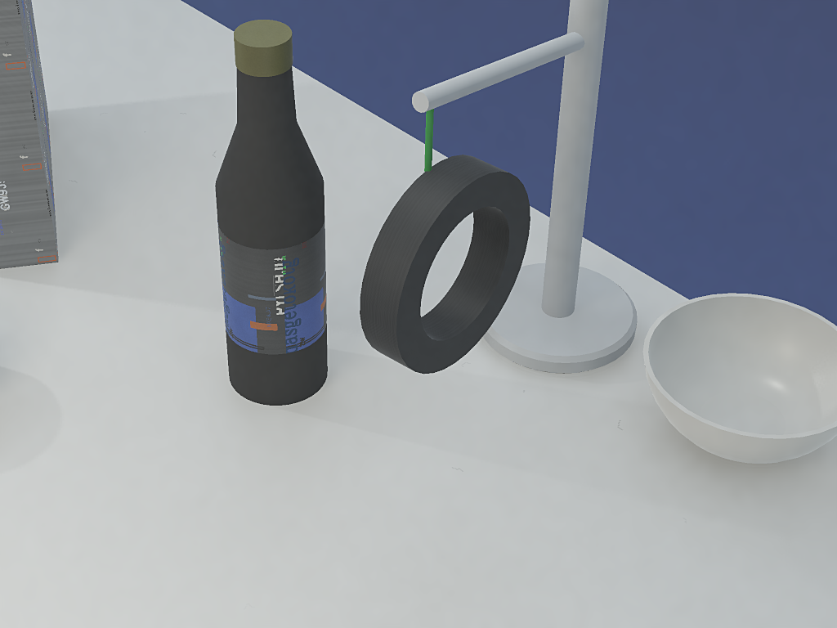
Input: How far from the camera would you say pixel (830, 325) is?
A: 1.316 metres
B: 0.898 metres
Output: B
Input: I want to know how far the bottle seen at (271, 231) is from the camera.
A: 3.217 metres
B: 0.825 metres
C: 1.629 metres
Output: B
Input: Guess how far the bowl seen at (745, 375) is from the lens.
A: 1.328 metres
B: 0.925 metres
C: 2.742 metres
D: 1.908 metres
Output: B
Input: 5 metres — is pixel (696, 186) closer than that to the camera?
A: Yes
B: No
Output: A
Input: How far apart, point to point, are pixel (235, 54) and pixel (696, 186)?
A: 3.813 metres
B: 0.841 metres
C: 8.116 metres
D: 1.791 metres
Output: D
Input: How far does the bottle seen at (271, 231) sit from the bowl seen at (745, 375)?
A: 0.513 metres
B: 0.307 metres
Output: B
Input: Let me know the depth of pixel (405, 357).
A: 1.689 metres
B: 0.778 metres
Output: B
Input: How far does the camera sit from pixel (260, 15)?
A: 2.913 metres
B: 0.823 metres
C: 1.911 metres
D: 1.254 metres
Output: A
